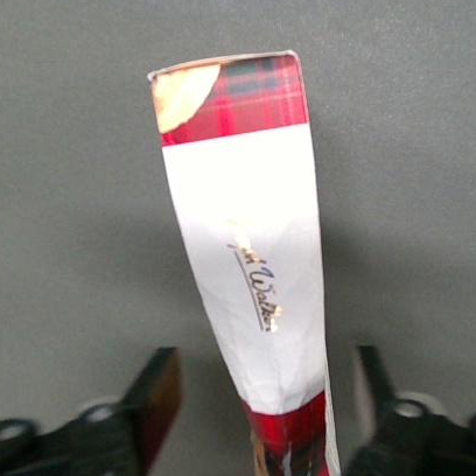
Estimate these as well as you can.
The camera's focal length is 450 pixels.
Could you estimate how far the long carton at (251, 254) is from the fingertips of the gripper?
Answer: 6.3 cm
